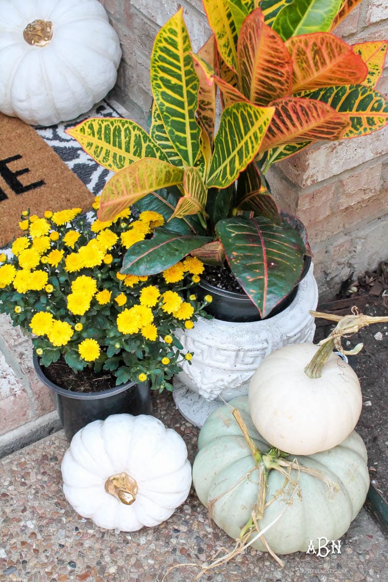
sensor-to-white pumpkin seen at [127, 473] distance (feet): 4.9
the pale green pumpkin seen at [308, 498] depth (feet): 4.7
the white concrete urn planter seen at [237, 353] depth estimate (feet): 5.0
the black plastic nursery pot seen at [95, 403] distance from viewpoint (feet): 5.1
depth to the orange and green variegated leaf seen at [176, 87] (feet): 4.6
